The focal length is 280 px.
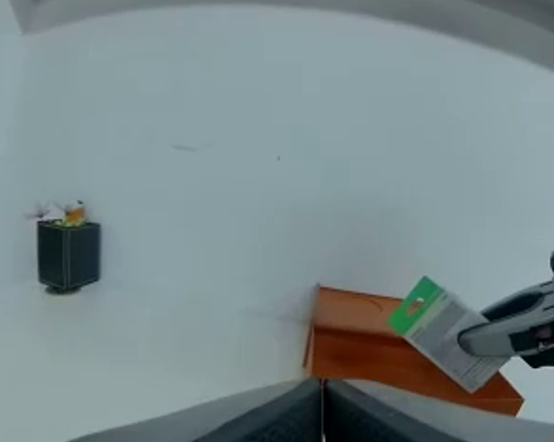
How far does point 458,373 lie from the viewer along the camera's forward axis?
0.793ft

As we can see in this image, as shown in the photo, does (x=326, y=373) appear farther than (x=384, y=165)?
No

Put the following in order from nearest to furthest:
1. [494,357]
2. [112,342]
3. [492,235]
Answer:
[494,357]
[492,235]
[112,342]

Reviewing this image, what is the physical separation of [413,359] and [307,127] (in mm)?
428

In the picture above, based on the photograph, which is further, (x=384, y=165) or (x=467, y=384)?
(x=384, y=165)

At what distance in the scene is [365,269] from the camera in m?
0.503

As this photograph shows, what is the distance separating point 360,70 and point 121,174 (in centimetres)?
52.1

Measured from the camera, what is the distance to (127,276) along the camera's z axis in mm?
600

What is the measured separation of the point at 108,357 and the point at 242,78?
2.109ft

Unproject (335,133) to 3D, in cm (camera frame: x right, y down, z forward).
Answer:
(10.3, -16.1, 50.0)

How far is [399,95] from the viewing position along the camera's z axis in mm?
474

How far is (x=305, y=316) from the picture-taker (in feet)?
1.732

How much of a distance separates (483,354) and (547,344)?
0.063m

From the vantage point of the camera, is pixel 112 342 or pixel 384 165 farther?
pixel 112 342

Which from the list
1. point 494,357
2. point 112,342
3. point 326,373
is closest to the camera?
point 494,357

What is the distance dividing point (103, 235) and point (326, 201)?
0.492m

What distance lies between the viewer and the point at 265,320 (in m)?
0.543

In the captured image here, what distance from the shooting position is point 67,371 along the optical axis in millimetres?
522

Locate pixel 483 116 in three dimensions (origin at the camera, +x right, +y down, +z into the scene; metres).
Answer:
(0.383, -0.210, 0.446)

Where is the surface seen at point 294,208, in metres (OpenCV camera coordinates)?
(0.031, -0.023, 0.521)

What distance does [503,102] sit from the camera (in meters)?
0.435

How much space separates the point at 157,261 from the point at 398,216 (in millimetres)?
486

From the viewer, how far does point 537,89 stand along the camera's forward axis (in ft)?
1.369
